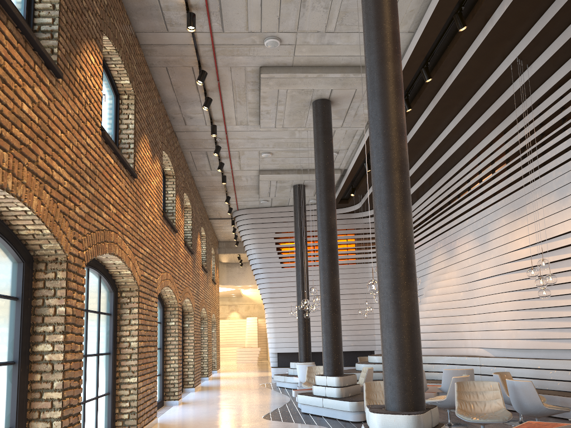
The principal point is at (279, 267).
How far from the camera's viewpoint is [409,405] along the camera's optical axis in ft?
14.7

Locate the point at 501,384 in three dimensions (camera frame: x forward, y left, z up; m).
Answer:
(7.59, -3.41, -1.82)

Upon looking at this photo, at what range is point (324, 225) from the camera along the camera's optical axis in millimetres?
9226

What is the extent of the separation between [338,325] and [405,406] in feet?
14.9

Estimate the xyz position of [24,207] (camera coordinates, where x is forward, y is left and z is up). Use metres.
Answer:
(3.90, 2.03, 0.47)

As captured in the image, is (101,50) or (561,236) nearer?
(101,50)

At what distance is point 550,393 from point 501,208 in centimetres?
351

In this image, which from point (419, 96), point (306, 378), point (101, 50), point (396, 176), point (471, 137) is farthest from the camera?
point (306, 378)

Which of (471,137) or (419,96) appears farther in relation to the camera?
(471,137)

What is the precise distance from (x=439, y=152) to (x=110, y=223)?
8183mm

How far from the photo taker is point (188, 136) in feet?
37.8

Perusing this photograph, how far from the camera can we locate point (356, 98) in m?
9.61

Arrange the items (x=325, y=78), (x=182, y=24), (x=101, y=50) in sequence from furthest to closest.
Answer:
1. (x=325, y=78)
2. (x=182, y=24)
3. (x=101, y=50)

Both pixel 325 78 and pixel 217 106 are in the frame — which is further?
pixel 217 106

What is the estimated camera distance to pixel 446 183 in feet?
41.4

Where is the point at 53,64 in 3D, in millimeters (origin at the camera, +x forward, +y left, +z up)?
(4308, 1985, 1778)

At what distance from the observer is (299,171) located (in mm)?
13971

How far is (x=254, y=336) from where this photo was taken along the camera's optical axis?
3251cm

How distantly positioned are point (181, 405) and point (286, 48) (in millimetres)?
7566

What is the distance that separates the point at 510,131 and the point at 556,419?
5.20 m

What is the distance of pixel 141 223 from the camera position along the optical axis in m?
7.78

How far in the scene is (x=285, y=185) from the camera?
14.9m

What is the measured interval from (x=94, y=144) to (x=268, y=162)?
8.08 m
